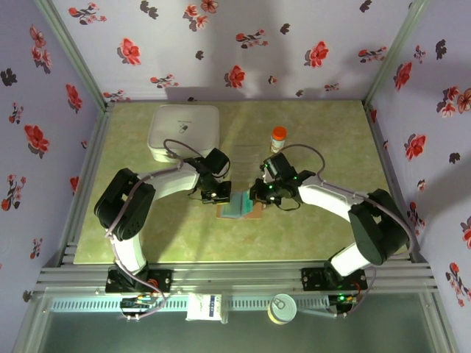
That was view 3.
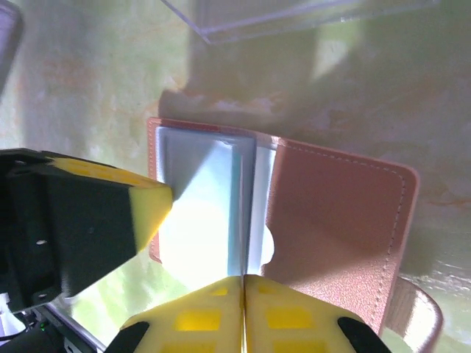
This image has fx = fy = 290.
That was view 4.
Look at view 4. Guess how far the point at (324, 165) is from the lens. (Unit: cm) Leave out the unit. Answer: 12.4
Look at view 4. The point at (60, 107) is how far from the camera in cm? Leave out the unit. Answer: 26.4
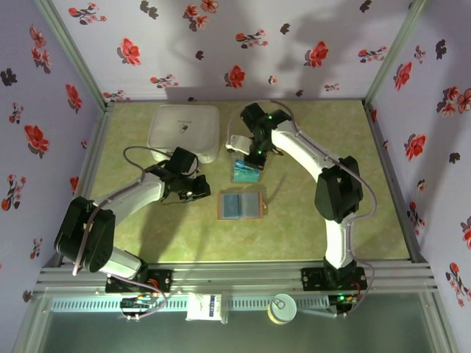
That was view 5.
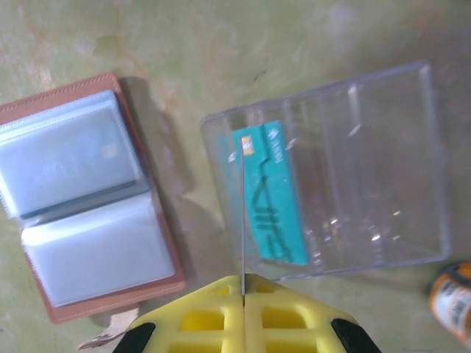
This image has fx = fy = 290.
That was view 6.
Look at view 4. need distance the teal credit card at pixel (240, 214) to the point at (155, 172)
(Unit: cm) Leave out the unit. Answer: 8.1
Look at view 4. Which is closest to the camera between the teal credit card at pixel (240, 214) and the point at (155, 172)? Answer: teal credit card at pixel (240, 214)
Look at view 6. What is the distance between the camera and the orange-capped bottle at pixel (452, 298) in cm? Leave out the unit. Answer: 19.7
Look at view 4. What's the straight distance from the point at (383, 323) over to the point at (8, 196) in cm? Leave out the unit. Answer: 16.8
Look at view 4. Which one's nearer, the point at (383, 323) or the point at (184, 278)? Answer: point at (383, 323)
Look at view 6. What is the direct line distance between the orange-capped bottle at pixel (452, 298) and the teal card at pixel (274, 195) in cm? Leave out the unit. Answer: 15.0
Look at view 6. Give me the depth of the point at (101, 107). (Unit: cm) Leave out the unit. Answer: 18.6
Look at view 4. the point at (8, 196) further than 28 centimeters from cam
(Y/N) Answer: N
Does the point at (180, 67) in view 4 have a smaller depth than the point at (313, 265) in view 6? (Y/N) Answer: Y
